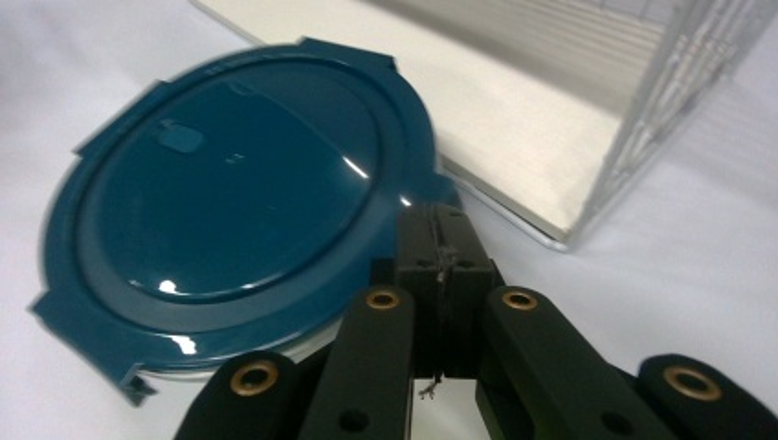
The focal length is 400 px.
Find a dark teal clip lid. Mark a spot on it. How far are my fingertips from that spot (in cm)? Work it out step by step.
Where the fingertips would meet: at (419, 250), depth ≈ 11.2 cm
Dark teal clip lid: at (239, 187), depth ≈ 13.3 cm
Forward = object depth - fingertip depth = 13.3 - 11.2 = 2.1 cm
Right of the fingertips ≈ -5.8 cm
Down from the fingertips ≈ -1.9 cm
Total distance = √(forward² + right² + down²) = √(2.1² + (-5.8)² + (-1.9)²) = 6.5 cm
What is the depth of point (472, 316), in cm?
7.9
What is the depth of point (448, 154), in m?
0.205
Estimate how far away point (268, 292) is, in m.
0.103
